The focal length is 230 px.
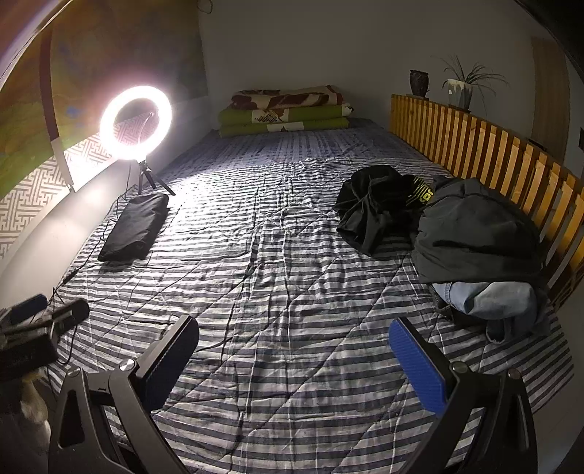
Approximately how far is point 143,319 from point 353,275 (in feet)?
1.323

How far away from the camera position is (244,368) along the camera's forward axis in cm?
27.5

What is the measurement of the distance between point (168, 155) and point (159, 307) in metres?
1.276

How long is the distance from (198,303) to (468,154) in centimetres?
94.0

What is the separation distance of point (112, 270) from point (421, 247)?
717mm

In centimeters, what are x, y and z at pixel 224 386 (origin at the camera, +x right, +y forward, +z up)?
(-9.2, 25.5, -18.6)

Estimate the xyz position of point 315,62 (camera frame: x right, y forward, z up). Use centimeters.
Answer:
(18.7, 136.5, 154.9)

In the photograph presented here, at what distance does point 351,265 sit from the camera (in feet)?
1.320

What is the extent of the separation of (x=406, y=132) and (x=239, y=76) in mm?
1426

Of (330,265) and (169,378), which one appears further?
(330,265)

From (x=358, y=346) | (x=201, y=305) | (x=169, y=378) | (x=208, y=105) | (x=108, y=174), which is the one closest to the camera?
(x=169, y=378)

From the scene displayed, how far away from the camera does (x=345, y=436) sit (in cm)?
19.3

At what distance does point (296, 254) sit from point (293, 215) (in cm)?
14.4

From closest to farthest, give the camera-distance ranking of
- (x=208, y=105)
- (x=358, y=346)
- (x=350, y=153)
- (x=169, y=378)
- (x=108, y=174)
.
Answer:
(x=169, y=378), (x=358, y=346), (x=108, y=174), (x=350, y=153), (x=208, y=105)

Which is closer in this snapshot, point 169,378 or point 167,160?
point 169,378

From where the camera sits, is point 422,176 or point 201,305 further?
point 422,176

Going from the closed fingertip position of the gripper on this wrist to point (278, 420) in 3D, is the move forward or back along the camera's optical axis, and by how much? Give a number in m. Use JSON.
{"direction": "forward", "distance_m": 0.088}

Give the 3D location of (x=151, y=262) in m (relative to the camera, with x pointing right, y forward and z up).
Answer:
(-0.345, 0.473, -0.031)

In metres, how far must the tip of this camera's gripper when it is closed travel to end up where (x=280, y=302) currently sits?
0.235

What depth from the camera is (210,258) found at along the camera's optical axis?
0.463 m

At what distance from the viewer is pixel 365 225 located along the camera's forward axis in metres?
0.437

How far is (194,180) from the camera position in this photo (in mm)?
848

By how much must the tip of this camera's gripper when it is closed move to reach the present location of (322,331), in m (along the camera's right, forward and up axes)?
(0.042, 0.180, -0.083)

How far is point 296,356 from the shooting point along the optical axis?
0.285 m

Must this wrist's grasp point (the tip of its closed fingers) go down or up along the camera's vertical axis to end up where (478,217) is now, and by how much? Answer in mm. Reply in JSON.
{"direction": "up", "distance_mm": 91}

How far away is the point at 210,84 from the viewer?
1498mm

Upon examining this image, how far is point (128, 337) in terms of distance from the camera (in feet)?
1.036
